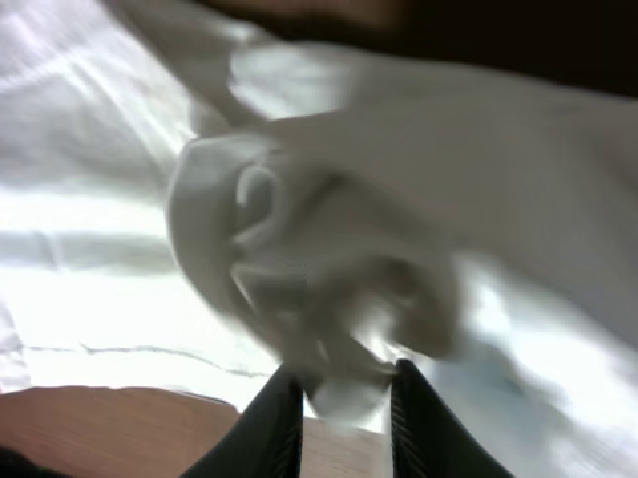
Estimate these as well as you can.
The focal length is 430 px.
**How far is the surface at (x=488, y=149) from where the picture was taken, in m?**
0.112 metres

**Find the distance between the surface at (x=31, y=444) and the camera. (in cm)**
28.9 centimetres

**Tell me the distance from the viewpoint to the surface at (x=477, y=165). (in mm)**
113 millimetres

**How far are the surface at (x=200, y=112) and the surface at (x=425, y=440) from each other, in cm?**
10.6 centimetres

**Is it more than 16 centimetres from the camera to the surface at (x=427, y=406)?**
no

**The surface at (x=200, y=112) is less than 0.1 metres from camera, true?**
no

